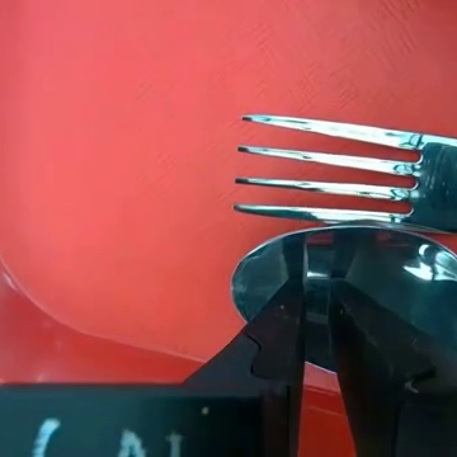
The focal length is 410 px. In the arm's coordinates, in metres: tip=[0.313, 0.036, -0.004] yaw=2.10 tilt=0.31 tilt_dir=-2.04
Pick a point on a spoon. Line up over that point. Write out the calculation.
Spoon: at (391, 262)
Where the gripper would land: (320, 295)
Offset right in the picture ≈ 0.019 m
Offset up in the picture ≈ 0.011 m
Picture right, in the arm's axes = (cos(yaw), sin(yaw)) = (cos(2.10), sin(2.10)) = (-0.505, 0.863)
Picture up, in the arm's axes = (-sin(yaw), cos(yaw)) = (-0.863, -0.505)
Move = offset right · picture right + offset up · picture up = 0.019 · (-0.505, 0.863) + 0.011 · (-0.863, -0.505) = (-0.019, 0.011) m
New position = tip + move = (0.313, 0.036) + (-0.019, 0.011) = (0.294, 0.047) m
Length of the move = √((-0.019)² + 0.011²) = 0.022 m
Already lined up (within 0.02 m)? 0.022 ≥ 0.02, so no
